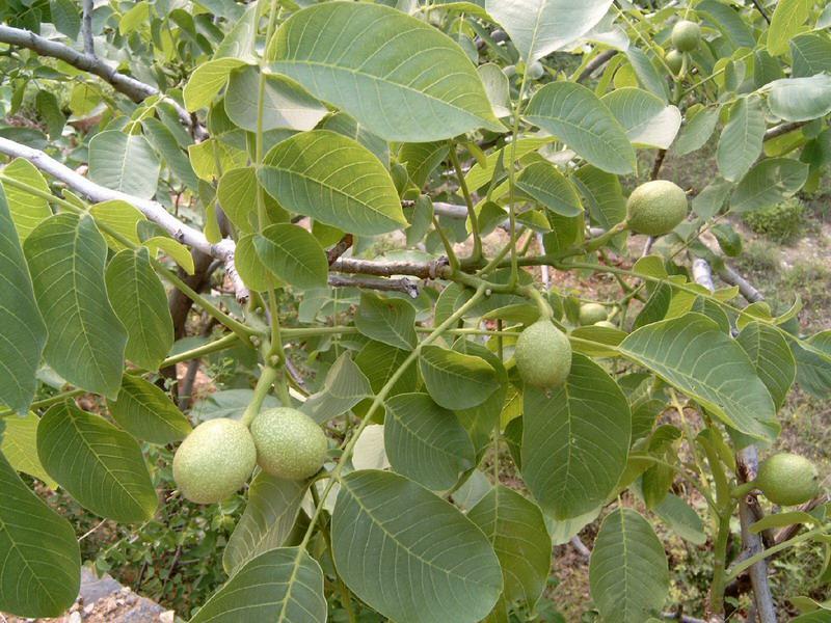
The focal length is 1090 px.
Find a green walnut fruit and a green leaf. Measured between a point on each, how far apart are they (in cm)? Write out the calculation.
Green walnut fruit: pixel (214, 460), depth ≈ 50.9 cm
Green leaf: pixel (77, 302), depth ≈ 53.2 cm
Difference in the image plane ≈ 10.2 cm
Depth difference = 53.2 - 50.9 = 2.3 cm
Straight-line distance = √(difference in the image plane² + depth difference²) = √(10.2² + 2.3²) = 10.5 cm
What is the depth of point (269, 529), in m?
0.551
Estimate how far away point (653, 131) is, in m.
0.619
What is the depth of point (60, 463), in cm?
57.2
